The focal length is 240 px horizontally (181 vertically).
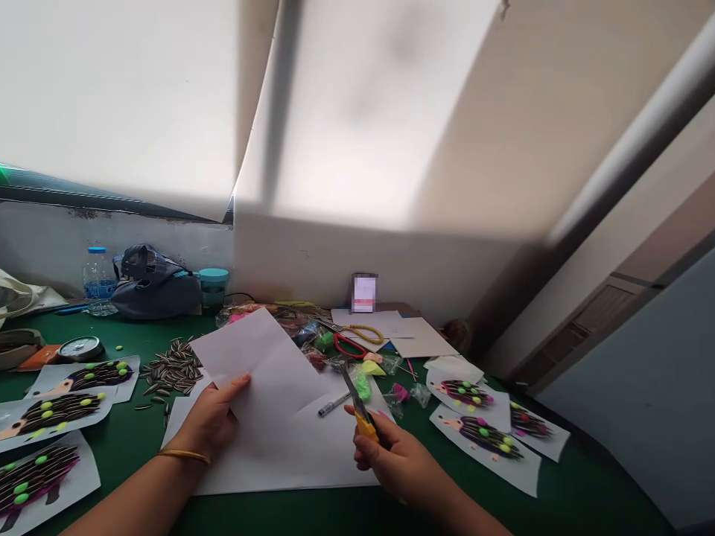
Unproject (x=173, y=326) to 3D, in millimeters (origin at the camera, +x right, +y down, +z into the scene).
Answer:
(-478, 204, 528)

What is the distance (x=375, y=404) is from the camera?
46.4cm

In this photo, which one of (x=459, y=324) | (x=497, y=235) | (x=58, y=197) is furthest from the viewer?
(x=459, y=324)

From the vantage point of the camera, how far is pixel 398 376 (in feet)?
1.849

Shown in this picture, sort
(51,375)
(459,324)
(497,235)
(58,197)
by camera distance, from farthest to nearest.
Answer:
(459,324) → (497,235) → (58,197) → (51,375)

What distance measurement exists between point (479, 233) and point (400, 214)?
11.15 inches

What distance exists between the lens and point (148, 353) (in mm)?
411

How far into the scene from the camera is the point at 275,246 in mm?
641

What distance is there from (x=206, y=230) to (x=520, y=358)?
109.4 cm

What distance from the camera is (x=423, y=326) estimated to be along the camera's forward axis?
761 millimetres

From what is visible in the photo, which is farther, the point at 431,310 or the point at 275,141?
the point at 431,310

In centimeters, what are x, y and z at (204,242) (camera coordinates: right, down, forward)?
(-41.1, -9.2, 57.0)

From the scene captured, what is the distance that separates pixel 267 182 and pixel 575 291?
0.924m

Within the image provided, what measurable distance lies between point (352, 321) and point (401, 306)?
0.217 metres

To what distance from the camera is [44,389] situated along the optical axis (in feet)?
0.942

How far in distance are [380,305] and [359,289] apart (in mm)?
123

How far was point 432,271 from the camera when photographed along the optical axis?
0.870 metres

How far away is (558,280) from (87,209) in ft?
4.345

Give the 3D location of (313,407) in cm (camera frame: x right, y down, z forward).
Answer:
(-7.9, 33.4, 41.2)

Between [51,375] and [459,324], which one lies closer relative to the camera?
[51,375]

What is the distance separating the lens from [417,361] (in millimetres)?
635

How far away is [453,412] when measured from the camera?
50.4 centimetres

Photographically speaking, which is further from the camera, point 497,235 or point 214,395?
point 497,235
